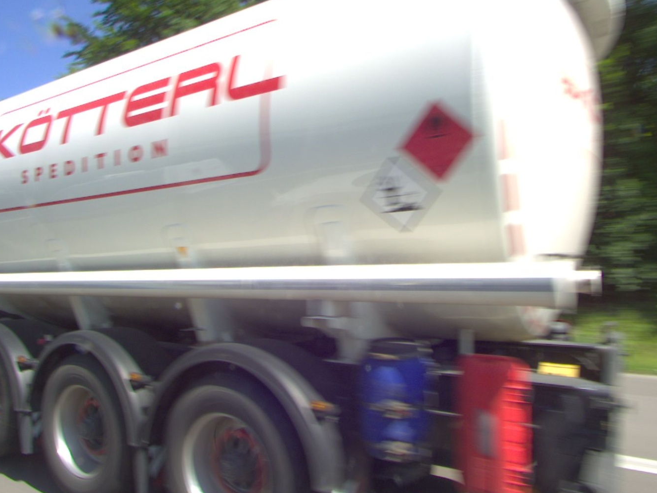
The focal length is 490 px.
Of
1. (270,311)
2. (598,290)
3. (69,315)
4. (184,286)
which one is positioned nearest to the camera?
(598,290)

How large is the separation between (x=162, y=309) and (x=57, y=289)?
0.87 meters

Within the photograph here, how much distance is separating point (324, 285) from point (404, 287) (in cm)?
69

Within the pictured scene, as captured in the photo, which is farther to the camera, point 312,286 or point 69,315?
point 69,315

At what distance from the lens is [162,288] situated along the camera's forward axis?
2.80m

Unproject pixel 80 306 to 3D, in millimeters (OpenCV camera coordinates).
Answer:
(-2007, 466, 3903)

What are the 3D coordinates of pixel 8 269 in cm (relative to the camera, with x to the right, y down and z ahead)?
(-267, 19, 405)

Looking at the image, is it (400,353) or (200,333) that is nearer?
(200,333)

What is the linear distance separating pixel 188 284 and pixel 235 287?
0.37 metres

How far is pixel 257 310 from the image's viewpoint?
2913 mm

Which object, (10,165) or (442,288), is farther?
(10,165)

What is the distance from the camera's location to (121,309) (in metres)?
3.62

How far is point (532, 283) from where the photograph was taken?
5.64 feet

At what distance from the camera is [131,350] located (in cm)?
346

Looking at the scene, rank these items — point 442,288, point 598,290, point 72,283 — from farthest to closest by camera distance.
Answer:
point 72,283, point 442,288, point 598,290

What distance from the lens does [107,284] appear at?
10.2 ft

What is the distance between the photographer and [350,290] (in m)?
2.12

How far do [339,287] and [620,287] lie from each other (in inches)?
41.6

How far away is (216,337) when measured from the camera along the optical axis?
319cm

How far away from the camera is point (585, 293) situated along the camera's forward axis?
1653 mm

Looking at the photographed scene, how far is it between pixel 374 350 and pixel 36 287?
2509mm

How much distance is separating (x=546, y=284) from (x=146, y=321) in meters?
2.80

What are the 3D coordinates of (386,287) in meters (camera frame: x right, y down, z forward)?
(0.29, 0.20, 2.43)
